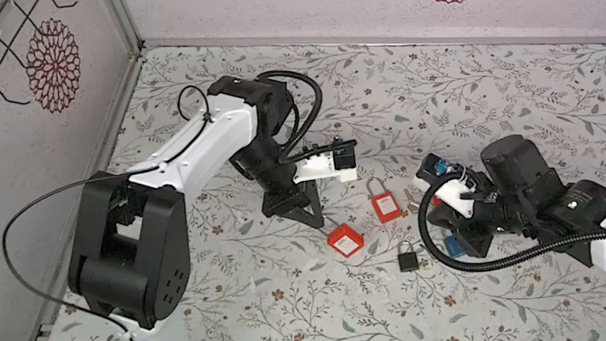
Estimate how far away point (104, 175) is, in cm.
50.2
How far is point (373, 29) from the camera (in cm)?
126.1
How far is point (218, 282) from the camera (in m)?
0.889
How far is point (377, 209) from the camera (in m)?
0.959
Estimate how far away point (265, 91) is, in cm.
67.0
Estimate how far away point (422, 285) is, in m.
0.890
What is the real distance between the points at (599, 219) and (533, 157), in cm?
9.9
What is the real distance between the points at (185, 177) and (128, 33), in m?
0.822
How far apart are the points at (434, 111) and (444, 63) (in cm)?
14.1
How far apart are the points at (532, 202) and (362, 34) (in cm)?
74.1
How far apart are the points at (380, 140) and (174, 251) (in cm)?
60.6
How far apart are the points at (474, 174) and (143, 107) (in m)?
0.737
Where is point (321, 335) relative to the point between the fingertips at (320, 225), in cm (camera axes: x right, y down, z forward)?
0.0, 17.5, 1.3
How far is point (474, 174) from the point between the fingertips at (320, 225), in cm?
25.6
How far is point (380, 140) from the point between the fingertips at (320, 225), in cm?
28.2
